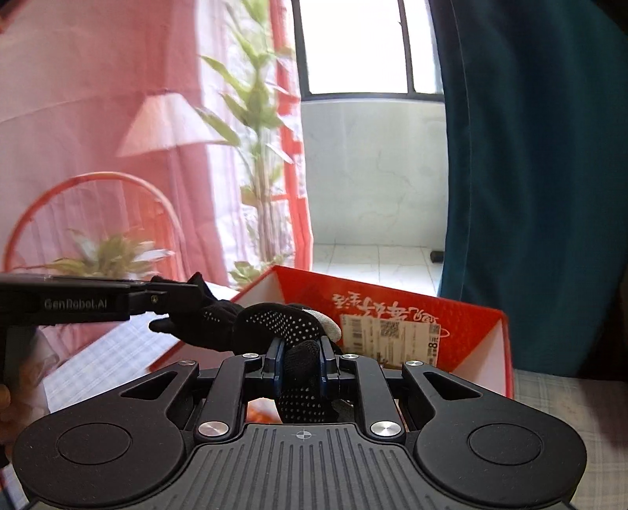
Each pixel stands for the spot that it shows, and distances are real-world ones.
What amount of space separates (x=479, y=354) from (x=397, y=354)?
110 millimetres

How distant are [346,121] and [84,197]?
165.8cm

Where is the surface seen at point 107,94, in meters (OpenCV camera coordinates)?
(-0.354, -0.332, 0.374)

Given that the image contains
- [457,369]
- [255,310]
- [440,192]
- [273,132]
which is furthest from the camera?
[440,192]

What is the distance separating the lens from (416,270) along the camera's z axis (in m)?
1.631

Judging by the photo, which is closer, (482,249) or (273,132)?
(482,249)

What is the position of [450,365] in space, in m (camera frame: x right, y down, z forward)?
(0.189, 0.114, 0.321)

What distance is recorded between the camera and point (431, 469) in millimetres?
42

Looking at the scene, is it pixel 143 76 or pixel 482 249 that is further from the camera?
pixel 143 76

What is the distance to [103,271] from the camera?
1.554 ft

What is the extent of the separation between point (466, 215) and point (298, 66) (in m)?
1.872

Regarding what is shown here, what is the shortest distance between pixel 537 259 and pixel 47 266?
74.5 cm

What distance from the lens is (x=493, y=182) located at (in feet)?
0.925

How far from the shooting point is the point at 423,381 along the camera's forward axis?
0.076m

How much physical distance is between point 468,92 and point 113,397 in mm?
390

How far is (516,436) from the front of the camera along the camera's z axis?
4.4 centimetres

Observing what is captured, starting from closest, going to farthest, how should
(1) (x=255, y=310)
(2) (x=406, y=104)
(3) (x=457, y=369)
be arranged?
(1) (x=255, y=310), (3) (x=457, y=369), (2) (x=406, y=104)

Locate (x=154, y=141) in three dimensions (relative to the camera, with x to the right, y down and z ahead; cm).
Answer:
(-29.4, -27.0, 49.5)

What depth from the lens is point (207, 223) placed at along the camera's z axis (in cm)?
67.6

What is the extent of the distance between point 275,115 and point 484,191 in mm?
664

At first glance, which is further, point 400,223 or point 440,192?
point 400,223

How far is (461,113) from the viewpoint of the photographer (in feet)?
0.870

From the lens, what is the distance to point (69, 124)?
337mm
